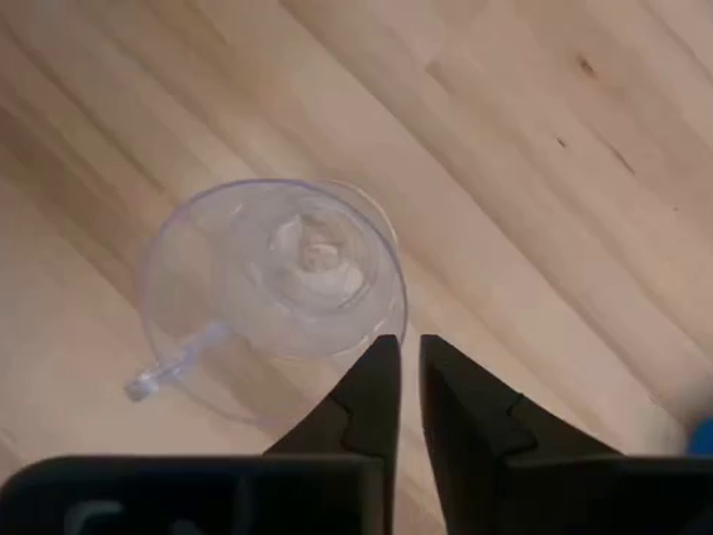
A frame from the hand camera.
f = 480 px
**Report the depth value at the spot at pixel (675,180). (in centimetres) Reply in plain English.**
The z-distance from the camera to the spot at pixel (675,180) is 19.6 centimetres.

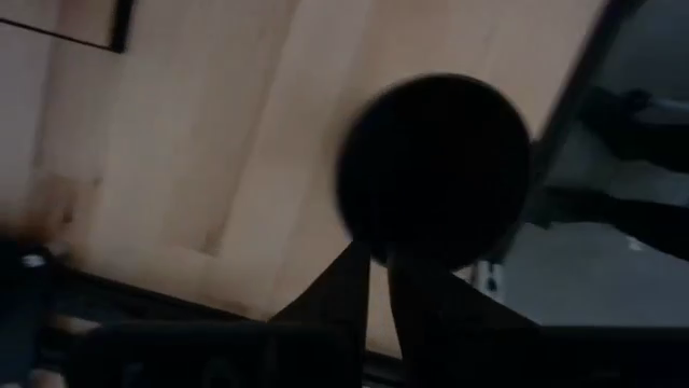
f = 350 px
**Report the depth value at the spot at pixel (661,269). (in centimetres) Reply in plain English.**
The z-distance from the camera to the spot at pixel (661,269) is 126.1 centimetres.

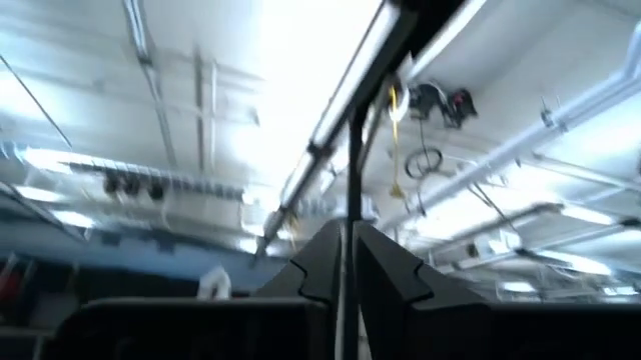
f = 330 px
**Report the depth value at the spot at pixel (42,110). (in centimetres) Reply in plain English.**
The z-distance from the camera to the spot at pixel (42,110) is 294.7 centimetres.

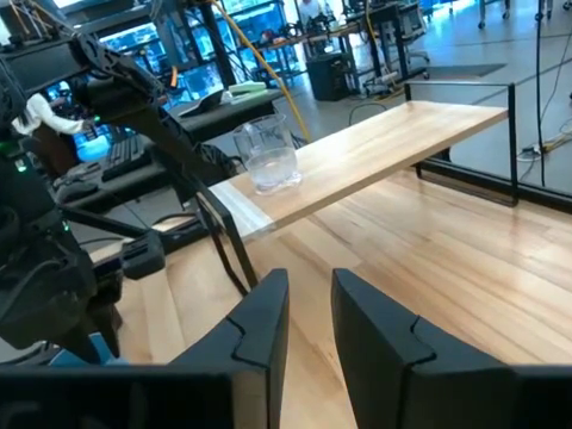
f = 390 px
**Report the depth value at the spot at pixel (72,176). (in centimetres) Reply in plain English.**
The z-distance from the camera to the spot at pixel (72,176) is 122.0 centimetres.

